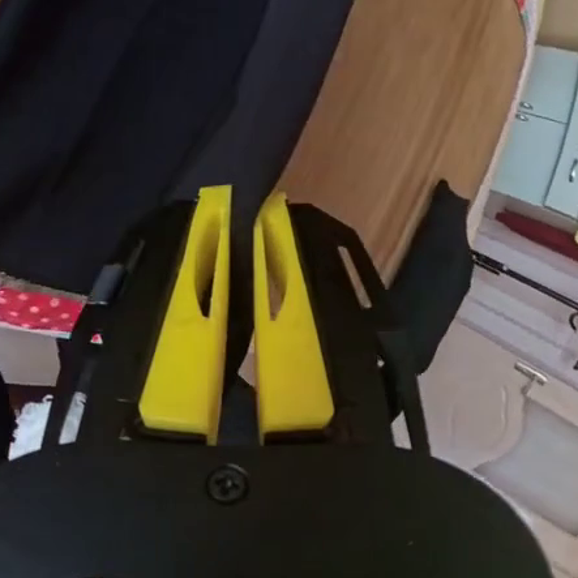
Work out how far the white cabinet at 572,133 is from the camera's viewpoint.
45.3 inches
Guess how far the point at 95,11 is from the lens.
5.9 inches
What is the distance between the camera and the point at 275,350?
3.1 inches
what is distance of the point at 416,326 to the camera
24.6 inches
